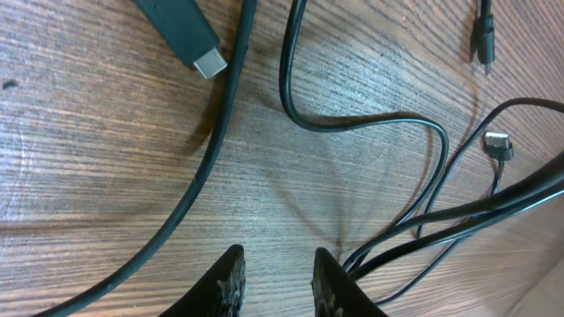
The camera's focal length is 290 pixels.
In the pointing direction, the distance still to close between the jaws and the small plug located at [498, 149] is 10.5 centimeters.
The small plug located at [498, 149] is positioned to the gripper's right.
